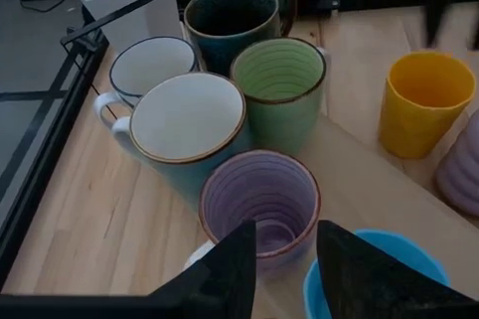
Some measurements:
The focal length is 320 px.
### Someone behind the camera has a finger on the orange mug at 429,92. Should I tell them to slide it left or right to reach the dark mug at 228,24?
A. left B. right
A

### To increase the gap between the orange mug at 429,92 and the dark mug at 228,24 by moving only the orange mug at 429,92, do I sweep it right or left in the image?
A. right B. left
A

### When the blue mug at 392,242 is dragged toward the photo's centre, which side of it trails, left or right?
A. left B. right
B

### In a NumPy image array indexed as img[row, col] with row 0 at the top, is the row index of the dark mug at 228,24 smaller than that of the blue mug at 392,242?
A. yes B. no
A

